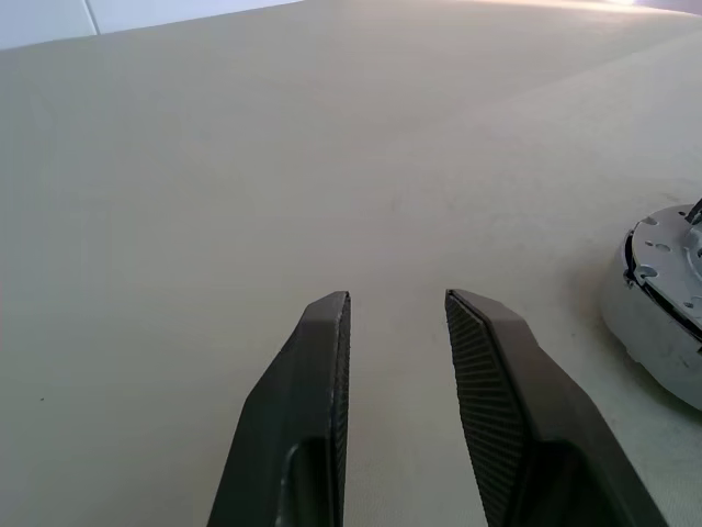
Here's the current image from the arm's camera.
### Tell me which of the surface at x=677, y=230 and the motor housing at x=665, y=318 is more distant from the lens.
The surface at x=677, y=230 is further.

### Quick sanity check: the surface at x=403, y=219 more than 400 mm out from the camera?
no

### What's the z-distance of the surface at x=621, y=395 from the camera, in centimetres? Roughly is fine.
Maybe 15 cm.

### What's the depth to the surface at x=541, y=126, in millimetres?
It's 301 mm away.

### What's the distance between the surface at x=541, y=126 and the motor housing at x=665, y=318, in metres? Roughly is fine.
Looks like 0.20 m.

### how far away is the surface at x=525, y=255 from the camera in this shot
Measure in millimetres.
About 200 mm.

